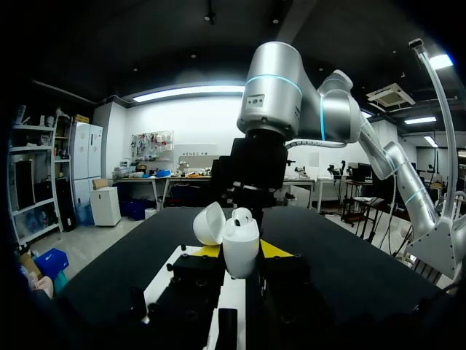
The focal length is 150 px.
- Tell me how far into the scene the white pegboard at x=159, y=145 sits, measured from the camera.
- 289.1cm.
